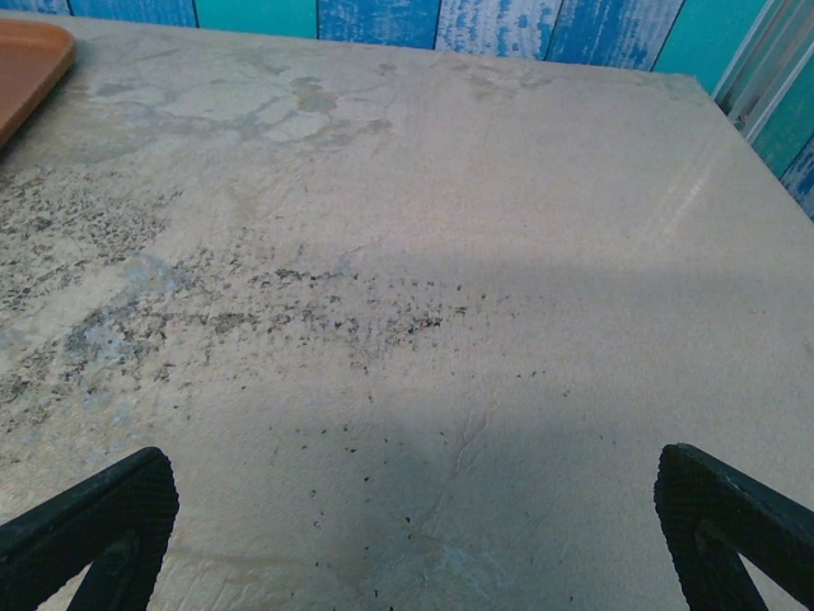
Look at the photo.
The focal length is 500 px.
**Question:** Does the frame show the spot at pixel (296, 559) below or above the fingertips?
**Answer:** Below.

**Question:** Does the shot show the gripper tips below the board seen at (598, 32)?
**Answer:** Yes.

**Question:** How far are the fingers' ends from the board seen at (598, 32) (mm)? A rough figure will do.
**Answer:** About 426 millimeters.

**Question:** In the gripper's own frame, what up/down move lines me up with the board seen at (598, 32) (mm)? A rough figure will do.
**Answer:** 81 millimeters up.

